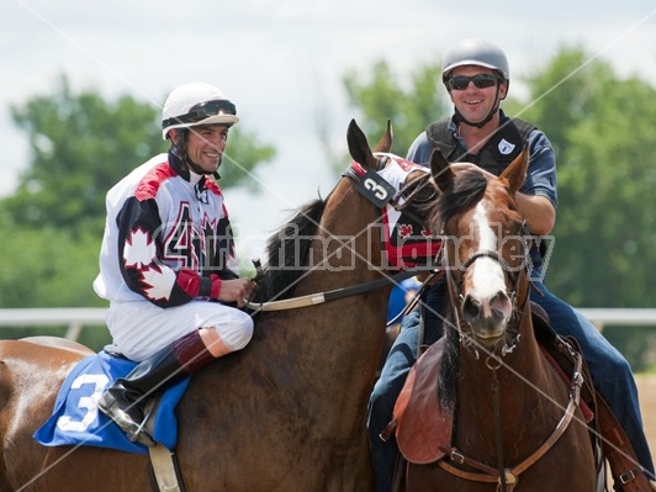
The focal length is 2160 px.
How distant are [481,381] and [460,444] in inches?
18.3

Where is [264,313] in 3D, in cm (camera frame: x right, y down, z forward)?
(-34, 36, 1144)

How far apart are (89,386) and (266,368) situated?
99 cm

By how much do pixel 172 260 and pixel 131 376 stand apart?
64cm

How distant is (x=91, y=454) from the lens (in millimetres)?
11166

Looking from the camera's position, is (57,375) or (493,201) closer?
(493,201)

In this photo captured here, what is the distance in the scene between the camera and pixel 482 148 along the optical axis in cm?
1244

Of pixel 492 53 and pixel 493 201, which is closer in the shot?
pixel 493 201

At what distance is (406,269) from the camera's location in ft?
36.3

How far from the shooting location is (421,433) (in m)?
11.0

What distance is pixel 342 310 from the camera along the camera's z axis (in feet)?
36.4

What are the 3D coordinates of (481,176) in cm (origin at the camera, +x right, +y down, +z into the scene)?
(71, -32, 1004)

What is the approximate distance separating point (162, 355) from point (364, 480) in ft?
4.14

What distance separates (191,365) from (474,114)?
2.52m

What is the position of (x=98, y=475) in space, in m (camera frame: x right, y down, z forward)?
(-1.18, 1.18, 11.11)

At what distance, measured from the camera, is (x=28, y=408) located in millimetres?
11645

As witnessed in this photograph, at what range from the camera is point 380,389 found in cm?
1167

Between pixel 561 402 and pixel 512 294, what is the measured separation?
1.63 metres

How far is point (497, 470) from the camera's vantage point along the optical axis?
10440 millimetres

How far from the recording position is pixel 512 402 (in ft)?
34.3
